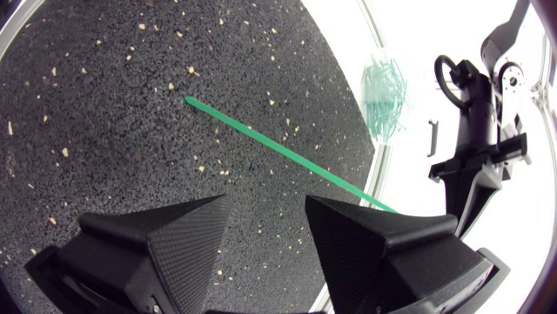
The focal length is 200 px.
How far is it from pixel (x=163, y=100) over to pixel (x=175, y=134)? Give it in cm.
2.7 centimeters
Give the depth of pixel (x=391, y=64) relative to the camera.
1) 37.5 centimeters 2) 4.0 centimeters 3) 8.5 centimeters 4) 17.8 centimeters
1
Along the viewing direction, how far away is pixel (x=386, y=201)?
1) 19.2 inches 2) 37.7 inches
1
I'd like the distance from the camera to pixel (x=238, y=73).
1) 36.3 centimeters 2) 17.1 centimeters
2
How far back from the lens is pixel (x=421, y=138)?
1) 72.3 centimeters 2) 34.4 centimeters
2
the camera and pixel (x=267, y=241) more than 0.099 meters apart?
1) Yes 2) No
1
